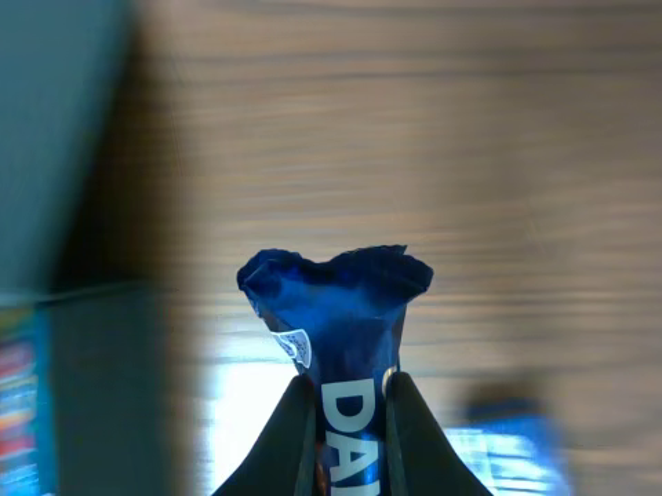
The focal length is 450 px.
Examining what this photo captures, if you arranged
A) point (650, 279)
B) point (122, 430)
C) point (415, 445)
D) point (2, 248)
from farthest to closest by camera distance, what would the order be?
point (122, 430) > point (650, 279) > point (2, 248) > point (415, 445)

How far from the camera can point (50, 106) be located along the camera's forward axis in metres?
0.201

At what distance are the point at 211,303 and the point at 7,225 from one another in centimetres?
9.6

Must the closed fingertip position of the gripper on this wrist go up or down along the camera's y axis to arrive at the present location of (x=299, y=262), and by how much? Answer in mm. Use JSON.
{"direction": "up", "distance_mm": 32}

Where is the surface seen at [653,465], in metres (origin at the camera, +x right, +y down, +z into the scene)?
(0.150, 0.101, 0.202)

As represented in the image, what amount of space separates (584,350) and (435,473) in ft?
0.601

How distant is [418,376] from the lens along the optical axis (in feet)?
0.723

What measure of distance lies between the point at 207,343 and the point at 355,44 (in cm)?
17.1

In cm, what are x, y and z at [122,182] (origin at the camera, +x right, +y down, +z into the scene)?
(-11.3, -3.6, 24.5)

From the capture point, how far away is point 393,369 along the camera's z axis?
8.7 cm

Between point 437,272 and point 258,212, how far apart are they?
3.75 inches

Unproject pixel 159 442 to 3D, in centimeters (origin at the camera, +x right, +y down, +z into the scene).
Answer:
(-9.4, 10.8, 24.8)

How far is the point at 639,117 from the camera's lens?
0.643 ft

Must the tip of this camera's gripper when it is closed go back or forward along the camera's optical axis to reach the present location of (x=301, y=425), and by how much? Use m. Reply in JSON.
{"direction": "back", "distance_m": 0.025}

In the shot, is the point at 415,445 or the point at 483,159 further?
the point at 483,159

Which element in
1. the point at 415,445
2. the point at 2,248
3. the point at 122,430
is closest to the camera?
the point at 415,445

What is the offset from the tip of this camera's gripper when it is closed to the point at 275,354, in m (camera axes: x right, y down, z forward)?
(-0.031, 0.021, 0.139)

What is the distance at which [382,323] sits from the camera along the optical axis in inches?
3.34

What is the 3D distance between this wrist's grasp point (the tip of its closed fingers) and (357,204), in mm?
139

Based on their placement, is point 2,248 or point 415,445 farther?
point 2,248

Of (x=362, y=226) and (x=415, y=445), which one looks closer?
(x=415, y=445)

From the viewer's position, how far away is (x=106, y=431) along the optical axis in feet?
0.705

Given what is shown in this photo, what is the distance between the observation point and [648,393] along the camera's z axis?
20.1 cm

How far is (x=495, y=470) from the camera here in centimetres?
19.4

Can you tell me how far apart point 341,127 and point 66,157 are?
125 mm

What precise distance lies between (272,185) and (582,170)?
148 millimetres

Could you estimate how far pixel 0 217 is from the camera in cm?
18.2
